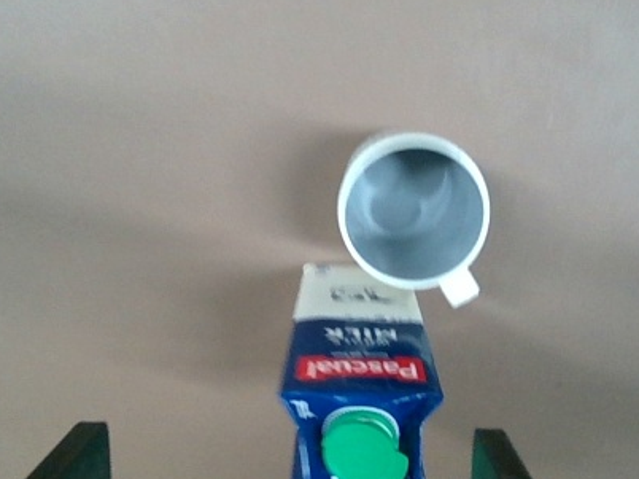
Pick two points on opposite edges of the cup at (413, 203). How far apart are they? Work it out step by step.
Real span ≈ 8.5 cm
Opposite edges: (403, 289), (423, 134)
Span in the image = √((423 - 403)² + (289 - 134)²) = 156 px
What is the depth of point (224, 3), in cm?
40.3
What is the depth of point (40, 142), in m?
0.427
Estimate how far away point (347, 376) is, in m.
0.279
